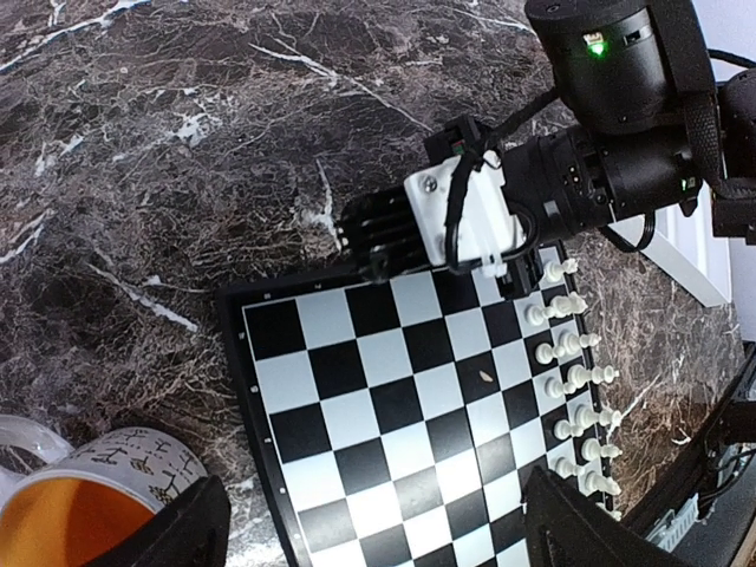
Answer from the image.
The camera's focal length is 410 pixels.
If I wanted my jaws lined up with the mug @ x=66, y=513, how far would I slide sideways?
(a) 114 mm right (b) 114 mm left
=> b
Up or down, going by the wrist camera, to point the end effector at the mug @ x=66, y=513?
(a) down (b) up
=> a
